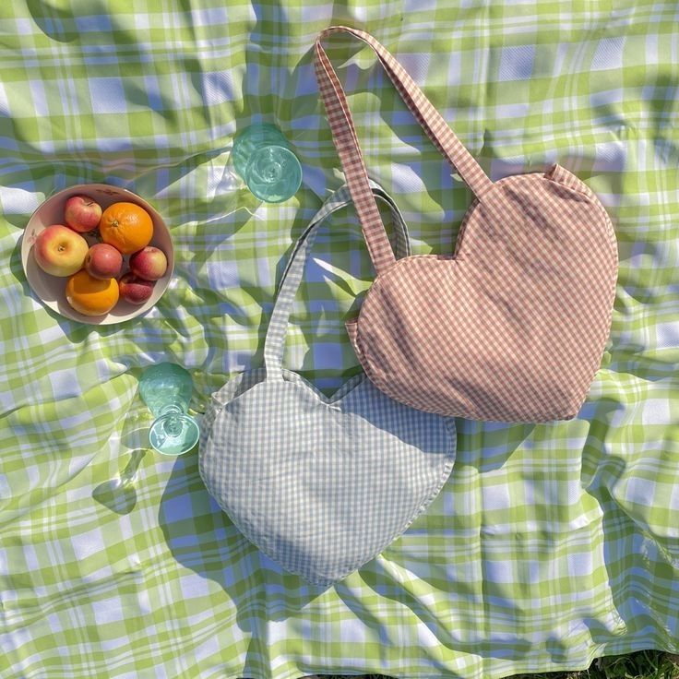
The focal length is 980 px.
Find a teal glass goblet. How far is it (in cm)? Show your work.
Location: (169, 408)
Endpoints: (161, 363), (178, 454)
Size in pixels = sqrt((178 - 161)**2 + (454 - 363)**2) = 93 px
Physical size ~ 13.5 cm
Distance = focal length * physical size / size in pixels = 980 * 13.5 / 93 = 142.3 cm
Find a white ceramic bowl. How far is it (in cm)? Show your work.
Location: (58, 285)
Endpoints: (21, 243), (172, 267)
Size in pixels = sqrt((172 - 21)**2 + (267 - 243)**2) = 153 px
Physical size ~ 21.3 cm
Distance = focal length * physical size / size in pixels = 980 * 21.3 / 153 = 136.4 cm
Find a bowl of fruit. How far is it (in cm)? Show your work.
Location: (97, 254)
Endpoints: (23, 237), (171, 272)
Size in pixels = sqrt((171 - 23)**2 + (272 - 237)**2) = 152 px
Physical size ~ 20.9 cm
Distance = focal length * physical size / size in pixels = 980 * 20.9 / 152 = 134.8 cm
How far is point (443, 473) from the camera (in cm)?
144.0
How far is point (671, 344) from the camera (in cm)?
143.4
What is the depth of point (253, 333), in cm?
141.9
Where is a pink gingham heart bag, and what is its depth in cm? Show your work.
Location: (487, 286)
Endpoints: (329, 29), (565, 419)
Size in pixels = sqrt((565 - 329)**2 + (419 - 29)**2) = 456 px
Physical size ~ 62.2 cm
Distance = focal length * physical size / size in pixels = 980 * 62.2 / 456 = 133.7 cm
